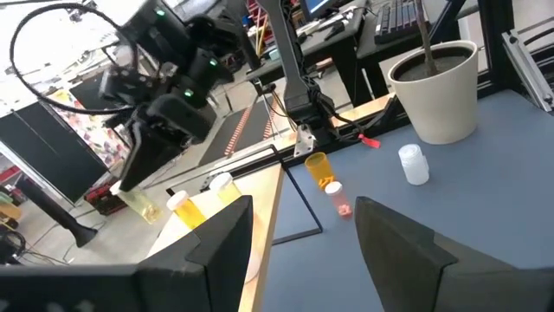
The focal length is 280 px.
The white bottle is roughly 3.4 cm across.
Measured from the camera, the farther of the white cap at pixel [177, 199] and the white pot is the white pot.
